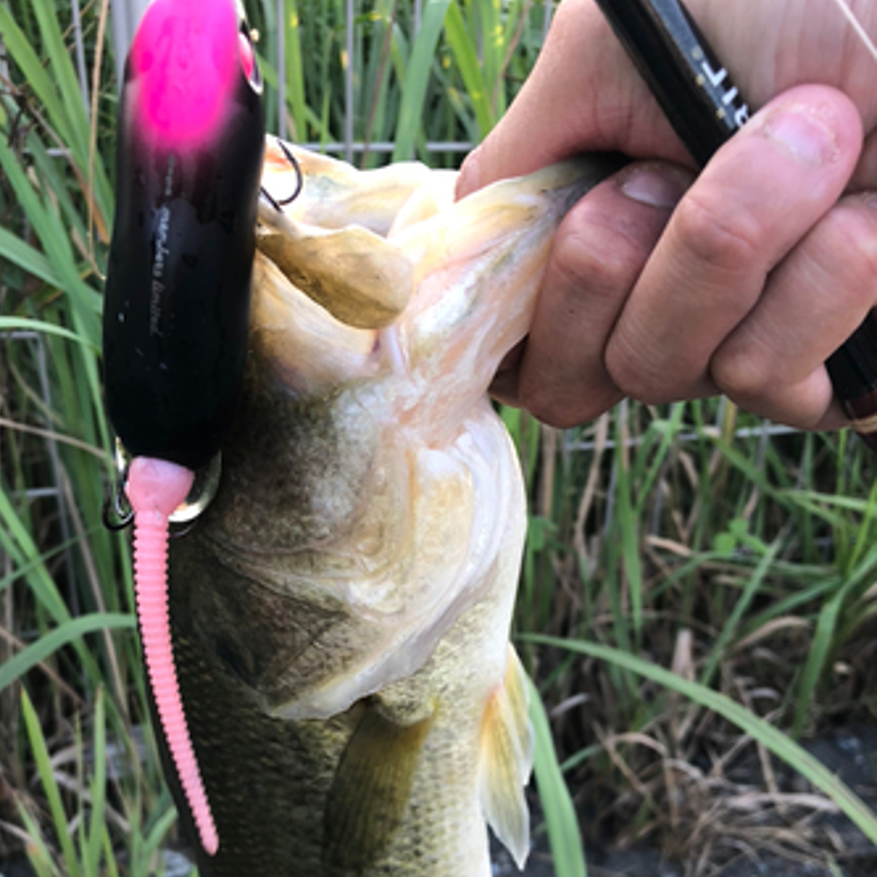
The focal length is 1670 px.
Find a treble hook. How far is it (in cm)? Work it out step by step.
Position in the image: (177, 517)
Opposite edges: (106, 501), (217, 491)
Apparent size = √((217 - 106)² + (501 - 491)²) = 111 px
True size ≈ 2.4 cm
Depth = focal length × true size / apparent size = 1670 × 2.4 / 111 = 36.1 cm
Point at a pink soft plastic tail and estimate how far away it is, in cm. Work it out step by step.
Position in the image: (154, 620)
Opposite edges: (143, 456), (206, 851)
Apparent size = √((206 - 143)² + (851 - 456)²) = 400 px
True size ≈ 8.0 cm
Depth = focal length × true size / apparent size = 1670 × 8.0 / 400 = 33.4 cm
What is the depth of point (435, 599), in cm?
41.3
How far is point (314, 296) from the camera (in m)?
0.373
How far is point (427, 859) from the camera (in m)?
0.498
